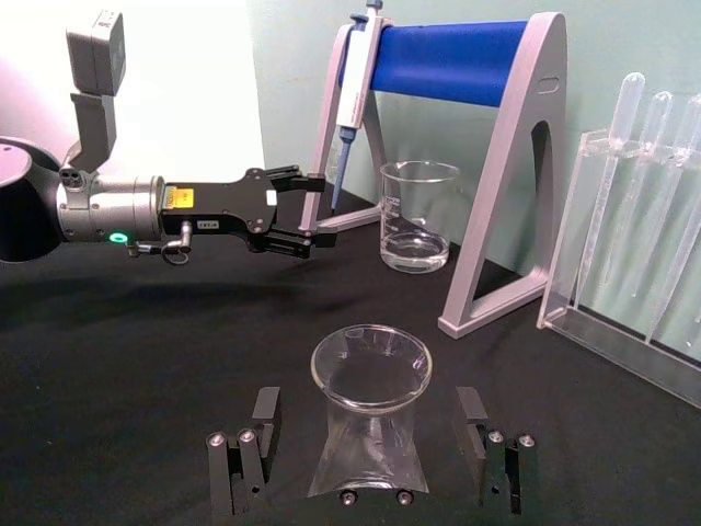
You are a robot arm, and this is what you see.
camera depth of the flask at (369, 414): 14.0 cm
distant one of the spot at pixel (216, 145), the spot at pixel (137, 61): the spot at pixel (216, 145)
the spot at pixel (365, 370) z distance from camera: 16.4 cm
measured depth of the spot at pixel (564, 357): 38.1 cm
distance between the spot at pixel (265, 323) and the flask at (369, 414): 30.4 cm
sensor-to-spot at pixel (689, 301) distance: 36.8 cm
proximity winner the spot at pixel (289, 433) vs the spot at pixel (265, 323): the spot at pixel (289, 433)
